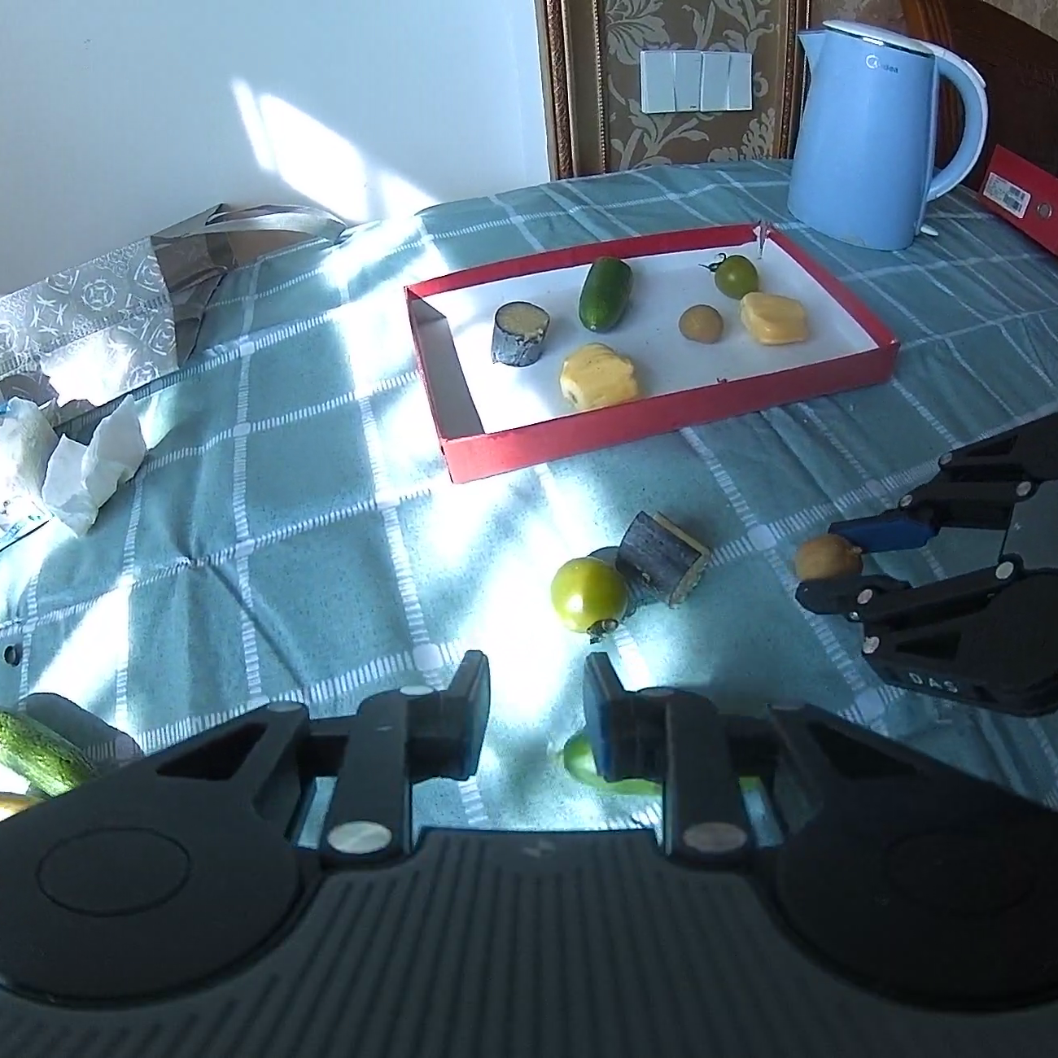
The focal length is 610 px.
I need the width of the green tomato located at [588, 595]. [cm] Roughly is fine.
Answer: 4cm
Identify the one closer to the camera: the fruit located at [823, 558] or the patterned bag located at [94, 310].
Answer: the fruit
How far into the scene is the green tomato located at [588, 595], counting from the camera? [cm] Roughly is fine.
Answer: 26cm
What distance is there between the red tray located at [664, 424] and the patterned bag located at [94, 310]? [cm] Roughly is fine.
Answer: 46cm
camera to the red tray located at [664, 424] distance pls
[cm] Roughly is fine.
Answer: 34cm
